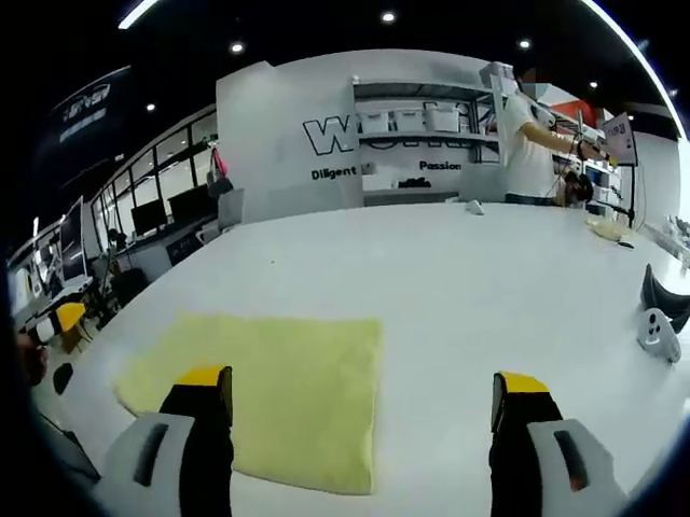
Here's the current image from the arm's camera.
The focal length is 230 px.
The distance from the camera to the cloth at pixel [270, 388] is 20.7 cm.
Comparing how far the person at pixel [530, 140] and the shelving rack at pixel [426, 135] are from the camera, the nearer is the person.
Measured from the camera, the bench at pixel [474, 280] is 36.3 cm away.
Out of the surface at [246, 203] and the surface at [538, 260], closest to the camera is the surface at [538, 260].
